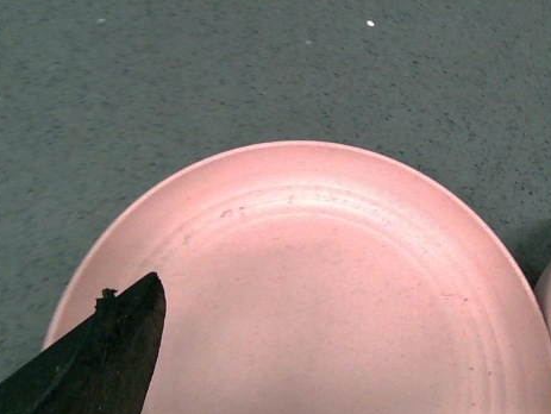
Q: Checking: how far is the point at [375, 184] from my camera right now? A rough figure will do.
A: 0.26 meters
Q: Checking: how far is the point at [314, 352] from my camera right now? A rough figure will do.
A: 0.23 meters
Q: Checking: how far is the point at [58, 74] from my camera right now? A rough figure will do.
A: 0.31 meters
